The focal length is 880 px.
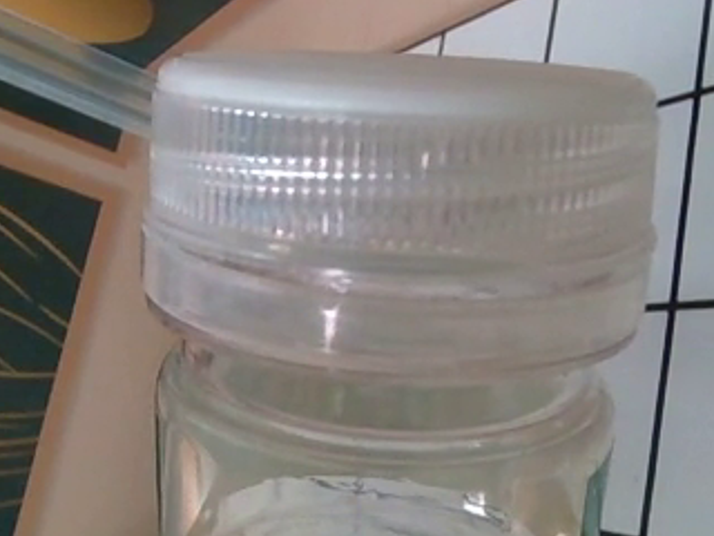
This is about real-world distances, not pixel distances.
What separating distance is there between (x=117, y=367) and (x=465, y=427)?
2.260 feet

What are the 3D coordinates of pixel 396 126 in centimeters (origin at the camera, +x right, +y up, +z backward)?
(0.3, 1.2, -7.4)

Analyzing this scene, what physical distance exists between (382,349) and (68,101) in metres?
0.71

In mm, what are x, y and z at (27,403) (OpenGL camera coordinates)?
(-263, -108, -691)

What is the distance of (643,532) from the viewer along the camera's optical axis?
359 millimetres

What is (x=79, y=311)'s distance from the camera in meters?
0.72

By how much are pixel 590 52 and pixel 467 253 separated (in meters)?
0.42

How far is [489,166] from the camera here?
0.244ft

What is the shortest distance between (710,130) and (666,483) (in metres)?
0.15

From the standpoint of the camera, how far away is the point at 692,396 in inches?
14.20

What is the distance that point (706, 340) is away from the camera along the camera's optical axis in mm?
364

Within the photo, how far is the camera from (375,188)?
2.94 inches

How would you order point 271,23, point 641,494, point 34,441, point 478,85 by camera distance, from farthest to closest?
1. point 34,441
2. point 271,23
3. point 641,494
4. point 478,85

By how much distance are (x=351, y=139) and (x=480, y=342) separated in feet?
0.07

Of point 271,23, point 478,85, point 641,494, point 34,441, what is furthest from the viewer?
point 34,441

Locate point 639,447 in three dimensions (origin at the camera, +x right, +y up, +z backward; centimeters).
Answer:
(11.9, -7.6, -37.3)

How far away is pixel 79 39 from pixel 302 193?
2.259ft

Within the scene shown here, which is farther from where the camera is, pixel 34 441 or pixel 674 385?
pixel 34 441

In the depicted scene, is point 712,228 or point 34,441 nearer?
point 712,228

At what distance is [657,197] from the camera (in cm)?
40.6

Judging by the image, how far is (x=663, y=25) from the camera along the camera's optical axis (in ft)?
1.43

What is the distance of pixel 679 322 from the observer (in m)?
0.38

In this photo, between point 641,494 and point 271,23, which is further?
point 271,23
